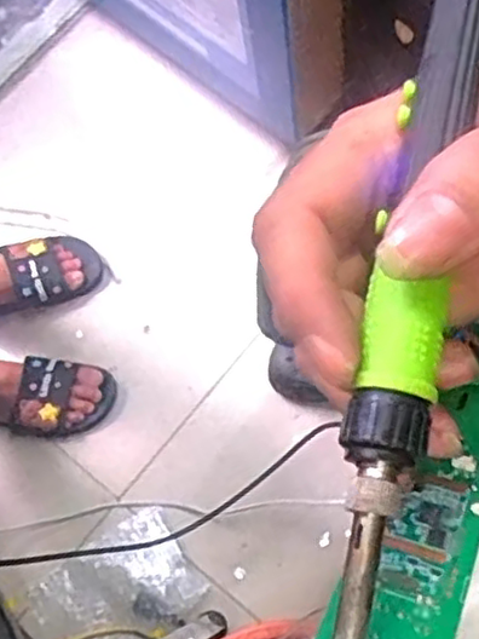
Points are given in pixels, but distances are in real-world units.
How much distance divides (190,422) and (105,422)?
0.402ft

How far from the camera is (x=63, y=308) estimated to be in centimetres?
121.6

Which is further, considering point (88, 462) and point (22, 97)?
point (22, 97)

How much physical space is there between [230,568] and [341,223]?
2.963 feet

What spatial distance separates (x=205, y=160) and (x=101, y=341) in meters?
0.461

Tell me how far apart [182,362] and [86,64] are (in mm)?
589

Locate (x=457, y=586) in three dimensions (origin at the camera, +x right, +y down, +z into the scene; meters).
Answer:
(0.060, 0.074, 0.213)

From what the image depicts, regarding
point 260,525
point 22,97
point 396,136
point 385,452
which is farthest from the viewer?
point 22,97

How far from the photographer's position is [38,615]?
1.054 metres

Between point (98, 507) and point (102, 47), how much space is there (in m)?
0.800

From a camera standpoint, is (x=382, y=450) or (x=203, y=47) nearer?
(x=382, y=450)

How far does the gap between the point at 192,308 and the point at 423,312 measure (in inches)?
40.58

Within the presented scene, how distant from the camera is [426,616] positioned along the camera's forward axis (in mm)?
206

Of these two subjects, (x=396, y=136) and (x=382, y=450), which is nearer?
(x=382, y=450)

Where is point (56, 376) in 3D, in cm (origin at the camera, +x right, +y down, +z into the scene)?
(-24.9, 8.0, 112.1)

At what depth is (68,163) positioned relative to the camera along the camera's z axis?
55.45 inches

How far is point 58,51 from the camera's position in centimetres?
139.6

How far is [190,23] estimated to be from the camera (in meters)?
1.098

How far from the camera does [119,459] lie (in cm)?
112.0

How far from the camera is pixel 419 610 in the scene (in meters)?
0.208

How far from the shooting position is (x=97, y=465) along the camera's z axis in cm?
111.7

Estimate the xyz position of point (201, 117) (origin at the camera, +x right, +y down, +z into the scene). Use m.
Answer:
(-0.066, -0.366, 1.470)

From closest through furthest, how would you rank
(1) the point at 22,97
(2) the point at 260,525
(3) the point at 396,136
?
(3) the point at 396,136 → (2) the point at 260,525 → (1) the point at 22,97
